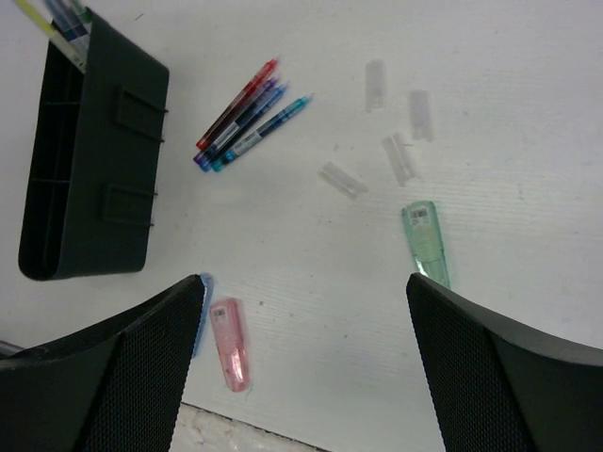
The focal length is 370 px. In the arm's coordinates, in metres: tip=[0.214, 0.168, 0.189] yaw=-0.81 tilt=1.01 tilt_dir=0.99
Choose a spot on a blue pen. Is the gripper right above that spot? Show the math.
Blue pen: pixel (277, 93)
Going straight down, the gripper lands at: (379, 272)
Gap right in the image: about -0.093 m
Gap up in the image: about 0.172 m
Image right, in the arm's axes = (cos(yaw), sin(yaw)) = (cos(-0.81), sin(-0.81)) = (0.689, -0.724)
Image up, in the arm's axes = (-sin(yaw), cos(yaw)) = (0.724, 0.689)
Move = gap right * image right + gap up * image up = -0.093 * (0.689, -0.724) + 0.172 * (0.724, 0.689) = (0.060, 0.186) m
New position = tip + move = (0.214, 0.168) + (0.060, 0.186) = (0.274, 0.354) m
Distance to move = sqrt(0.060^2 + 0.186^2) = 0.195 m
Lined up (within 0.02 m)? 0.195 >= 0.02, so no
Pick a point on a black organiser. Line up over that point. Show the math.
Black organiser: pixel (90, 185)
Going straight down, the gripper lands at: (379, 272)
Gap right in the image: about -0.237 m
Gap up in the image: about 0.076 m
Image right, in the arm's axes = (cos(yaw), sin(yaw)) = (cos(-0.81), sin(-0.81)) = (0.689, -0.724)
Image up, in the arm's axes = (-sin(yaw), cos(yaw)) = (0.724, 0.689)
Move = gap right * image right + gap up * image up = -0.237 * (0.689, -0.724) + 0.076 * (0.724, 0.689) = (-0.108, 0.224) m
New position = tip + move = (0.214, 0.168) + (-0.108, 0.224) = (0.106, 0.392) m
Distance to move = sqrt((-0.108)^2 + 0.224^2) = 0.249 m
Lined up before moving (within 0.02 m)? 0.249 >= 0.02, so no
